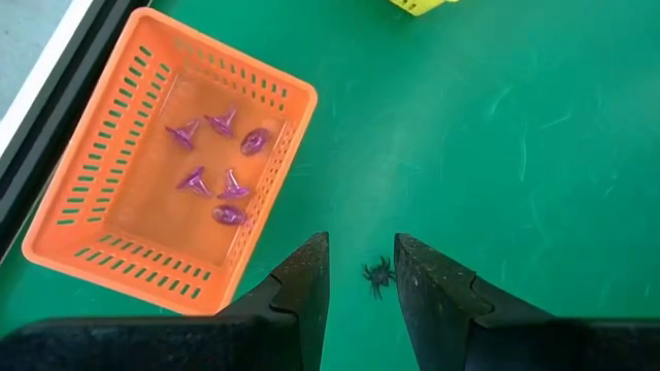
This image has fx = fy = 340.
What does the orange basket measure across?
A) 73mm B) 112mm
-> B)
